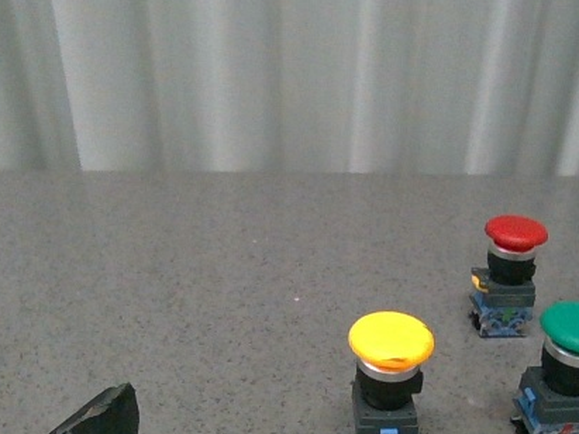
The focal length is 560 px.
Can you tell which is nearer the fingertips, the yellow button at (395, 341) or the red-capped button at (516, 234)?
the yellow button

